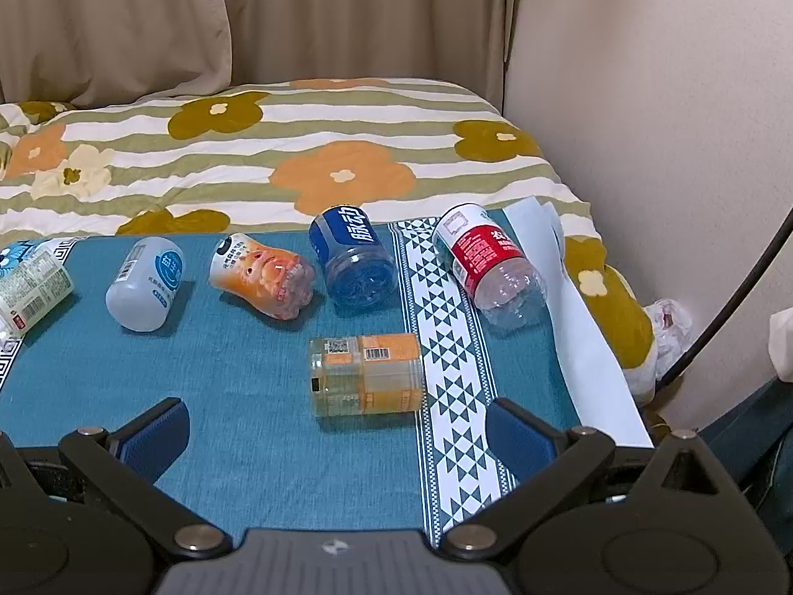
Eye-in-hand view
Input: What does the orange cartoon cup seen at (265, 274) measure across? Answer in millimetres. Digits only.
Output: 55
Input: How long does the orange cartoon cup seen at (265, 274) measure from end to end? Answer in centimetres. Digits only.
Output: 10
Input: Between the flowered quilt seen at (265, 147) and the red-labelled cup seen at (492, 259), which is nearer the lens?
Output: red-labelled cup
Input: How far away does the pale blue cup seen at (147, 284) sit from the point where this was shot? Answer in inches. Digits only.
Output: 15
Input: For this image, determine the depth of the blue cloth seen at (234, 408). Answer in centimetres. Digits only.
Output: 36
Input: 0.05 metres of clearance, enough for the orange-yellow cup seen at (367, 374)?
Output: nope
